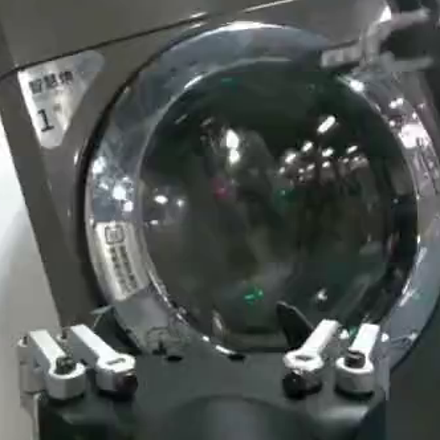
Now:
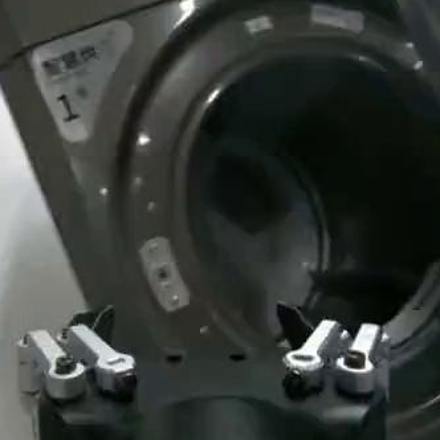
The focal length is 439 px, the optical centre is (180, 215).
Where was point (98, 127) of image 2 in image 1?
[68, 137]
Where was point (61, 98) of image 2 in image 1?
[41, 112]
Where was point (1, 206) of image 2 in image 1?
[13, 191]
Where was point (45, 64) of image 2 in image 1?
[31, 83]
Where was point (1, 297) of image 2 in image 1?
[6, 273]
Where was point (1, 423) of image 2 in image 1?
out of view
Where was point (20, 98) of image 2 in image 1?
[9, 109]
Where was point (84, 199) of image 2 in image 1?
[52, 195]
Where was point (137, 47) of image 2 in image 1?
[107, 72]
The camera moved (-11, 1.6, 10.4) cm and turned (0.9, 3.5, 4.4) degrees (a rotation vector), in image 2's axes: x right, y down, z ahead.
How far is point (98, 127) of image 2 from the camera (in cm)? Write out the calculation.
Match in image 1: (68, 137)
Lens distortion: small
Without the rotation = (68, 137) rotated by (-0.9, -3.5, -4.4) degrees = (34, 153)
Shift in x = 34 - 98 = -64 px
Pixels from centre = 34 - 180 = -146 px
Depth = (focal length * move right - pixels from centre * move ahead) / shift = (439 * (-11) - (-146) * 10.4) / (-64) = (-4829 - (-1518.4)) / (-64) = -3310.6 / (-64) = 51.7 cm
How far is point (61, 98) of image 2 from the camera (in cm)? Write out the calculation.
Match in image 1: (41, 112)
Lens distortion: small
Without the rotation = (41, 112) rotated by (-0.9, -3.5, -4.4) degrees = (4, 129)
Shift in x = 4 - 61 = -57 px
Pixels from centre = 4 - 180 = -176 px
Depth = (focal length * move right - pixels from centre * move ahead) / shift = (439 * (-11) - (-176) * 10.4) / (-57) = (-4829 - (-1830.4)) / (-57) = -2998.6 / (-57) = 52.6 cm
